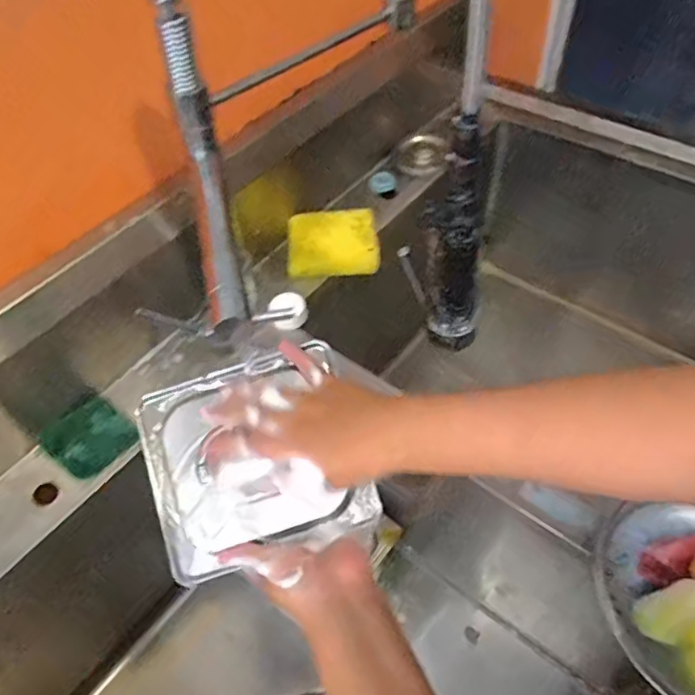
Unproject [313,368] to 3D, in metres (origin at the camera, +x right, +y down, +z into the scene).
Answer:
(-0.028, 0.017, 0.481)

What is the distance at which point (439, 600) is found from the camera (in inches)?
29.06

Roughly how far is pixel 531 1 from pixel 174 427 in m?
1.229

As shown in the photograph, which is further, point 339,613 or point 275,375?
point 275,375

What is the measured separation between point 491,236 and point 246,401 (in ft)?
2.273

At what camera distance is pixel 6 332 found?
572mm

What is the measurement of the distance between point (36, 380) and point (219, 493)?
251 mm

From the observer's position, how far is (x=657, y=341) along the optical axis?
0.963 metres

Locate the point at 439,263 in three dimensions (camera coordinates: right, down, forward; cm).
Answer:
(17.6, -16.0, 111.1)

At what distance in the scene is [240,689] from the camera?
27.51 inches

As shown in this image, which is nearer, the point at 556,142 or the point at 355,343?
the point at 556,142

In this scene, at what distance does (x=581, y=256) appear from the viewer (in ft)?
3.143

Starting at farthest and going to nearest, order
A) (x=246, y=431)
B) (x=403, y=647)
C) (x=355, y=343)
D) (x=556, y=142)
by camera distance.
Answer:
(x=355, y=343) → (x=556, y=142) → (x=246, y=431) → (x=403, y=647)

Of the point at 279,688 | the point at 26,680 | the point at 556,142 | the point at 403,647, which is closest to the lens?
the point at 403,647

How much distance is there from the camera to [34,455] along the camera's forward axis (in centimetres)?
56.5

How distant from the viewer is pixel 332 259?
70.5 cm

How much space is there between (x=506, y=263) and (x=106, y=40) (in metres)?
0.742

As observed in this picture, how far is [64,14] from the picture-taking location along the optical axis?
0.497 metres

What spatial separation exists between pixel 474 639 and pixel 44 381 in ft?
1.911

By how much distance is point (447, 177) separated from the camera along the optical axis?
1.001 metres

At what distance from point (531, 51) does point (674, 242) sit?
0.770 metres

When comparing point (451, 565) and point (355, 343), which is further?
point (355, 343)

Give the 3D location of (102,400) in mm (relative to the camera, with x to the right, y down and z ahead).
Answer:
(-257, 55, 608)
